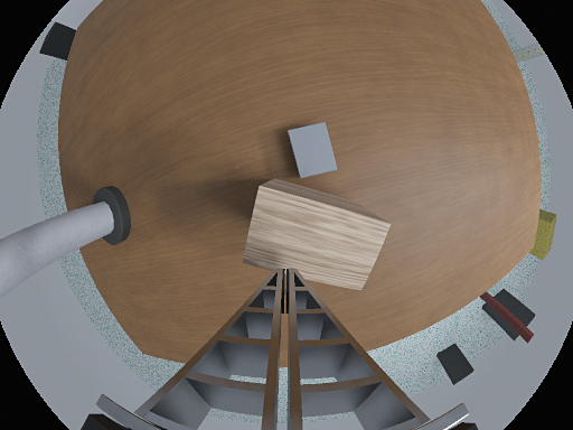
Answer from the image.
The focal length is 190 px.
> Could you estimate how far the block at 313,234 is from the camera? [cm]
11.5 cm
> Camera-to-point at 266,83 range? [cm]
16.6 cm
> Which object has the greater depth, the point at 364,243 or the point at 353,44?
The point at 353,44
> Of the point at 245,43 and the point at 135,218, which lies nearer to the camera?
The point at 245,43
> What is the distance between the camera and the point at 279,168? [cm]
18.8 cm
> What depth would a depth sensor at the camera report for the point at 470,157? [cm]
16.7 cm
